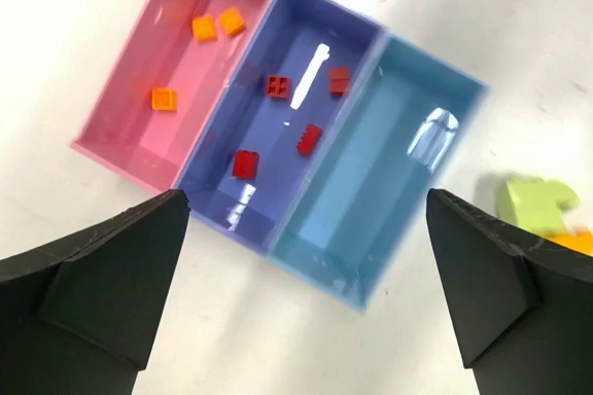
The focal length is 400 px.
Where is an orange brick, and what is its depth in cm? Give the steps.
Pixel: (233, 24)
Edges: (226, 9), (238, 33)
Apparent size = √((238 − 226)² + (33 − 9)²) = 27 px
Actual size ≈ 2.0 cm
Depth = focal length × actual size / apparent size = 400 × 2.0 / 27 = 29.6 cm
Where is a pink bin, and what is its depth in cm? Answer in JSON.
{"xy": [144, 143], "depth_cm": 33.4}
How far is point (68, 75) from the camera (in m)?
0.338
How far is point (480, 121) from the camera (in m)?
0.324
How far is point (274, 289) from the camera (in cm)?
33.7
